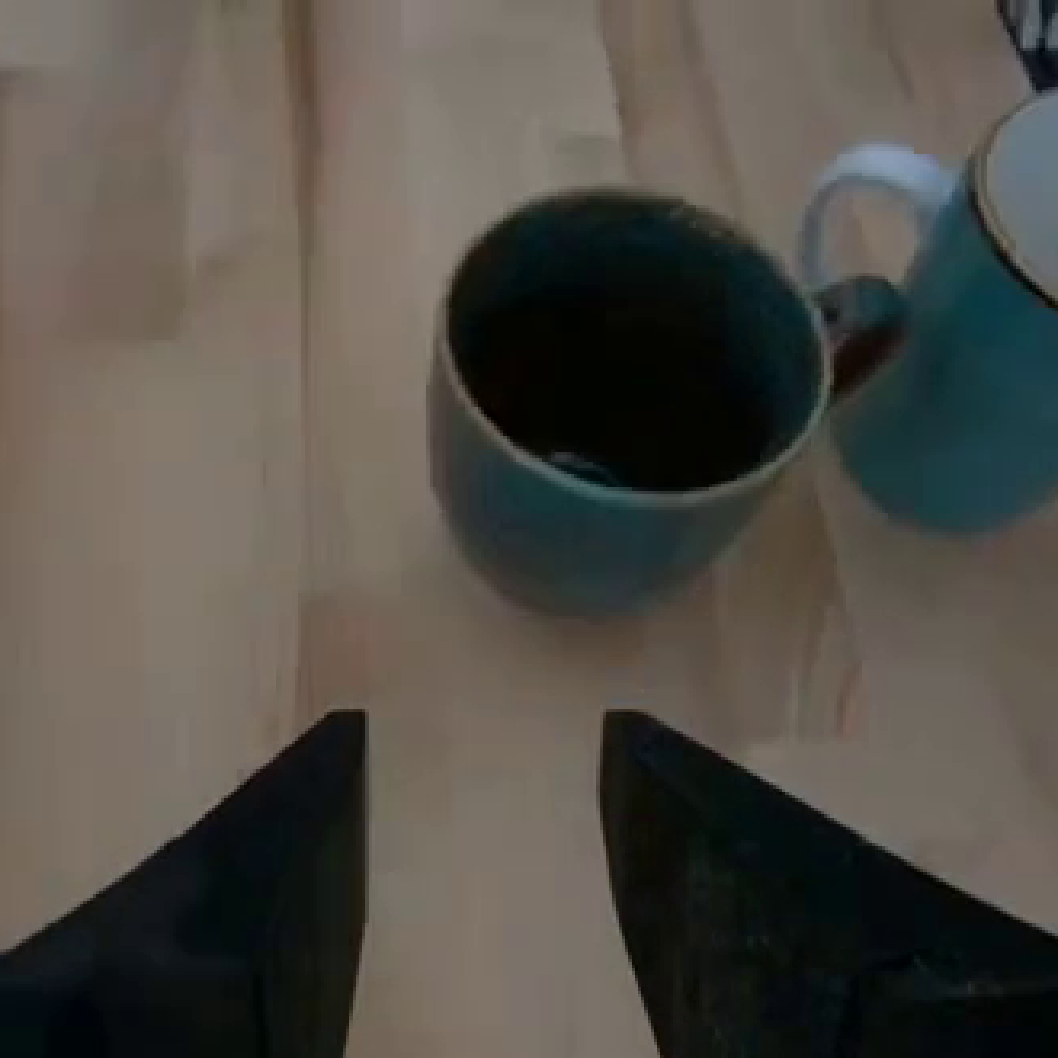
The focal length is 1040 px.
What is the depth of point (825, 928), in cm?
6.3
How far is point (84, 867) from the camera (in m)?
0.310
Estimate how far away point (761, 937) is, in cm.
7.0
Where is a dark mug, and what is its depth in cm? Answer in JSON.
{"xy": [639, 370], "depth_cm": 32.1}
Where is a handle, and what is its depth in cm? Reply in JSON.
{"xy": [860, 302], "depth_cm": 28.3}
